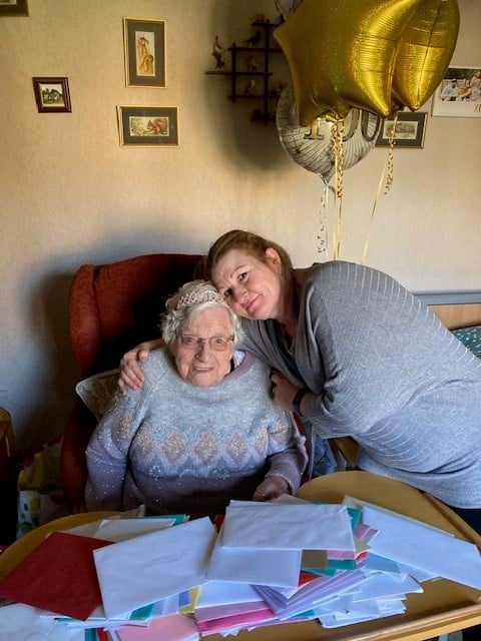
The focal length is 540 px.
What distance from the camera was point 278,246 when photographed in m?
1.47

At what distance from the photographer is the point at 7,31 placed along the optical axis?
6.03ft

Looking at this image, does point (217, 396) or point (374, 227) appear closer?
point (217, 396)

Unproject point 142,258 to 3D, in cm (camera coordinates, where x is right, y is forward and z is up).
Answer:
(-33, 182, 21)

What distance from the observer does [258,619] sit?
3.03 feet

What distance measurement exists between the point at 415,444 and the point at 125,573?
70 cm

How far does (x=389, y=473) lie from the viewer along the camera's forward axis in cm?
139

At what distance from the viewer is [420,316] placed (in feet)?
3.95

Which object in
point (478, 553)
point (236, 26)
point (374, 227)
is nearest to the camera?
point (478, 553)

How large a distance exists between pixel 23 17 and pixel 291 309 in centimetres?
138

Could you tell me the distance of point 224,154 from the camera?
2104 millimetres

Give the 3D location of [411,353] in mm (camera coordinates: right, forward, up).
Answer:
(371, 1178, -71)

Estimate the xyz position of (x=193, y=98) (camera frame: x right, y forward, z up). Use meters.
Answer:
(-0.17, 2.02, 0.83)

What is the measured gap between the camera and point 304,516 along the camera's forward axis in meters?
1.10

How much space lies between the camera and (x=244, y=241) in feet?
4.57

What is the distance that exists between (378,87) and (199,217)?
891mm

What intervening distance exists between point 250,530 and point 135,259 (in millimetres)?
1041

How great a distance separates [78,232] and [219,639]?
5.18ft

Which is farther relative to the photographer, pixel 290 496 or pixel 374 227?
pixel 374 227

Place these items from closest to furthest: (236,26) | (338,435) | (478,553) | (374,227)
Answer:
1. (478,553)
2. (338,435)
3. (236,26)
4. (374,227)

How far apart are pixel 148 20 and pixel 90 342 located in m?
1.15

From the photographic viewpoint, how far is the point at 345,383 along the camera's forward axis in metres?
1.16
